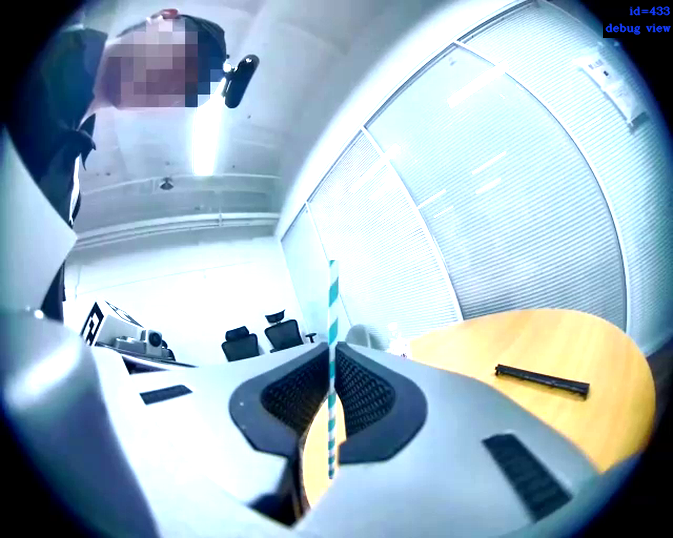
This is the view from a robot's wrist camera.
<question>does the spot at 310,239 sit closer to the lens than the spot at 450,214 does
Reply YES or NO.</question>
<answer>NO</answer>
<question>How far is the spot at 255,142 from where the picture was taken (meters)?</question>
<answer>1.79 m</answer>
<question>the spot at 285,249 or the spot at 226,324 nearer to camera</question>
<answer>The spot at 226,324</answer>
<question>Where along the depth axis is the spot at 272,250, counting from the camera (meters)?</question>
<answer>2.80 m</answer>
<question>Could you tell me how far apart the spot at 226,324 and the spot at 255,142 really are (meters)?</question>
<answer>2.74 m</answer>
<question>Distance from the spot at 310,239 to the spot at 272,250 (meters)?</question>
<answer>1.12 m</answer>
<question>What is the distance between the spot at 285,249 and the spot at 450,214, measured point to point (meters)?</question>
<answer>2.49 m</answer>
